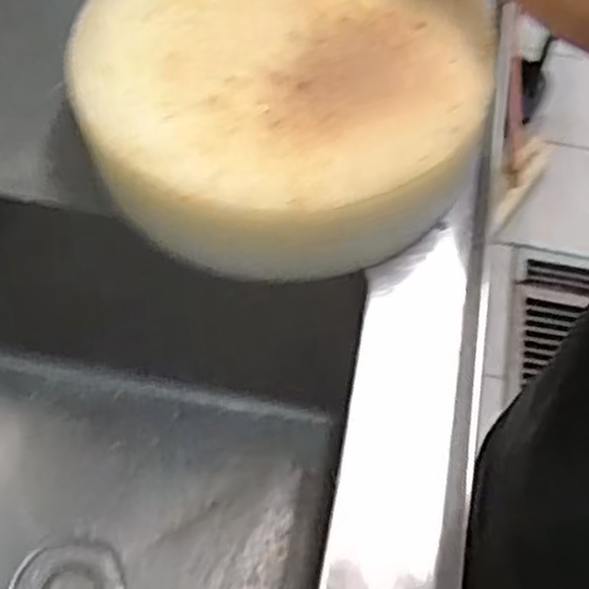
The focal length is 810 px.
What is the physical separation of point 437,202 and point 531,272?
1.051 metres

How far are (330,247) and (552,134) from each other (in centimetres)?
127.4

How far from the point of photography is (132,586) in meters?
0.914

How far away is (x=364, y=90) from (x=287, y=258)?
0.158m

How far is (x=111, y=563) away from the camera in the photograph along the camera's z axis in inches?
36.34

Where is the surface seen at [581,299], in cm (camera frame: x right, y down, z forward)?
(56.9, 0.3, 162.7)

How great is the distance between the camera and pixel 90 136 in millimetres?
642

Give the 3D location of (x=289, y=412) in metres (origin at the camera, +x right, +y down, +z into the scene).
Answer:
(-0.006, 0.133, 0.984)

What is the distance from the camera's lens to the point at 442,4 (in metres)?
0.699

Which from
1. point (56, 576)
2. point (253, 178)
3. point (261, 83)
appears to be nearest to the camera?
point (253, 178)

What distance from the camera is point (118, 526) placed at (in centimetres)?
93.8

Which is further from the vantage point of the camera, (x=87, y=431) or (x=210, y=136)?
(x=87, y=431)

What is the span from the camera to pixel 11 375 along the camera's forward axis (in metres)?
1.006

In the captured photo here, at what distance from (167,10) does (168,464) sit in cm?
51.6

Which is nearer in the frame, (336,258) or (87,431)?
(336,258)

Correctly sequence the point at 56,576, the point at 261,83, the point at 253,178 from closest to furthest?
the point at 253,178, the point at 261,83, the point at 56,576

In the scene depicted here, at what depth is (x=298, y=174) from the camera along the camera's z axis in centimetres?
61.1

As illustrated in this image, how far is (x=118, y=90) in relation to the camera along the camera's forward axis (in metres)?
0.653

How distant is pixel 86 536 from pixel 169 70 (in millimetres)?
532

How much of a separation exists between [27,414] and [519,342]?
99.0 cm

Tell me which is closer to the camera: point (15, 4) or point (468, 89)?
point (468, 89)

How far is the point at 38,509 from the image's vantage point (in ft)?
3.088

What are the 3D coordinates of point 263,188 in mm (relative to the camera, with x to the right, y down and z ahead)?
(-23, -81, 598)
